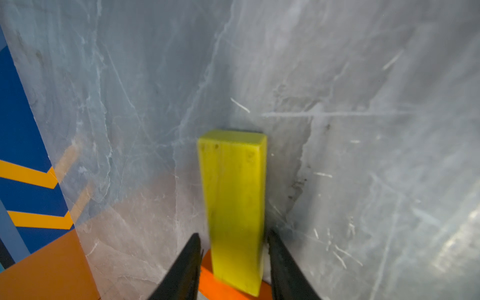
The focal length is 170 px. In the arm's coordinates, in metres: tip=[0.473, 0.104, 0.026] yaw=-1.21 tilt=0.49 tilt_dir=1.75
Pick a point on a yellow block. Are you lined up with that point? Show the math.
Yellow block: at (234, 197)
Where the gripper would land: (235, 242)
Error right in the picture ~ 0.000 m
Error up in the picture ~ 0.032 m
Picture right, in the arm's axes = (cos(yaw), sin(yaw)) = (cos(-1.21), sin(-1.21)) = (0.353, -0.936)
Picture up, in the arm's axes = (-sin(yaw), cos(yaw)) = (0.936, 0.353)
Move = error right * picture right + error up * picture up = 0.000 * (0.353, -0.936) + 0.032 * (0.936, 0.353) = (0.030, 0.011) m
Target = tip + move = (0.473, 0.104) + (0.030, 0.011) = (0.503, 0.115) m
Length of the move = sqrt(0.030**2 + 0.011**2) = 0.032 m
Lined up (within 0.02 m)? 0.032 >= 0.02, so no
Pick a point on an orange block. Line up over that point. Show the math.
Orange block: at (220, 288)
Where the gripper would land: (235, 242)
Error right in the picture ~ -0.009 m
Error up in the picture ~ -0.040 m
Picture right, in the arm's axes = (cos(yaw), sin(yaw)) = (cos(-1.21), sin(-1.21)) = (0.353, -0.936)
Picture up, in the arm's axes = (-sin(yaw), cos(yaw)) = (0.936, 0.353)
Move = error right * picture right + error up * picture up = -0.009 * (0.353, -0.936) + (-0.040) * (0.936, 0.353) = (-0.041, -0.006) m
Target = tip + move = (0.473, 0.104) + (-0.041, -0.006) = (0.432, 0.098) m
Length of the move = sqrt((-0.041)**2 + (-0.006)**2) = 0.041 m
Lined up already (within 0.02 m)? 0.041 >= 0.02, so no
